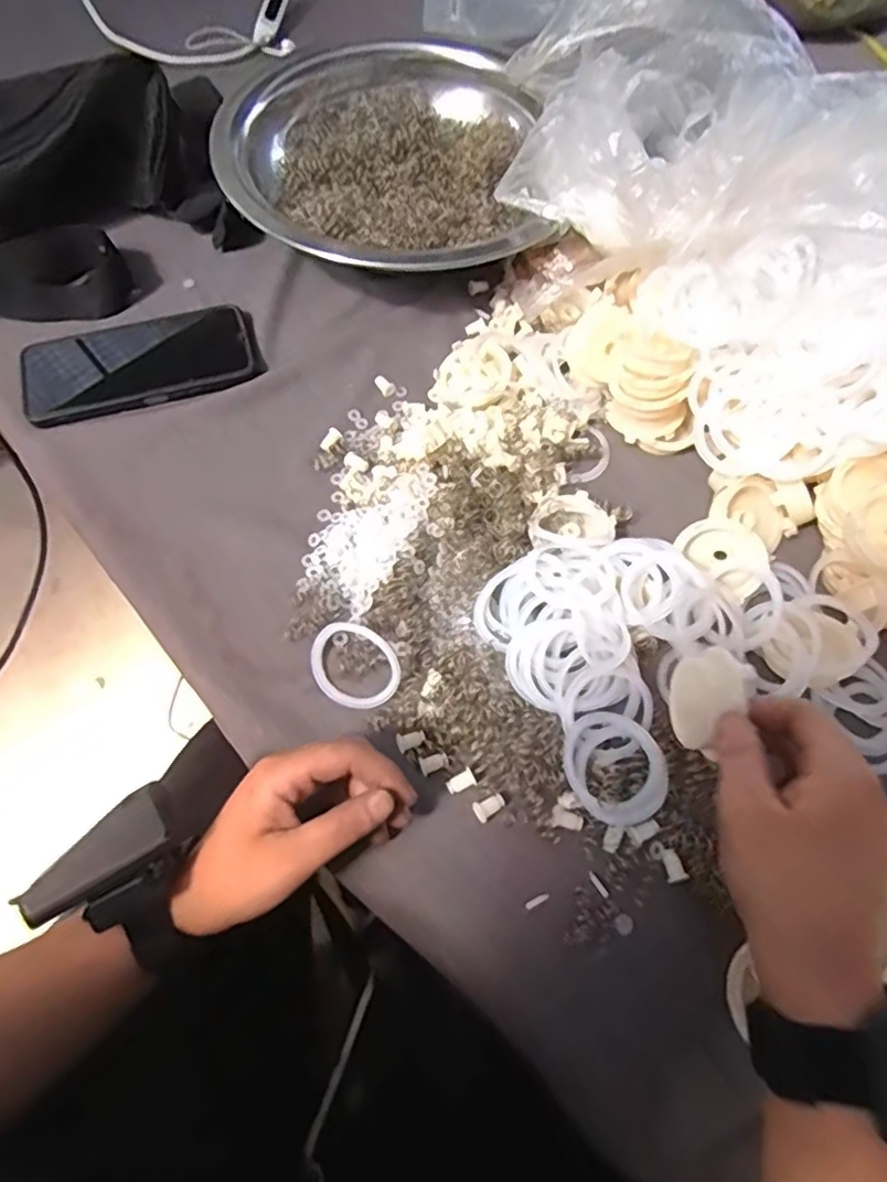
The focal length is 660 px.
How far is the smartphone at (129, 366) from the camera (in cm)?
49.1
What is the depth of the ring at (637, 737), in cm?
35.4
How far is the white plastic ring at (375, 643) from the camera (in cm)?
39.3
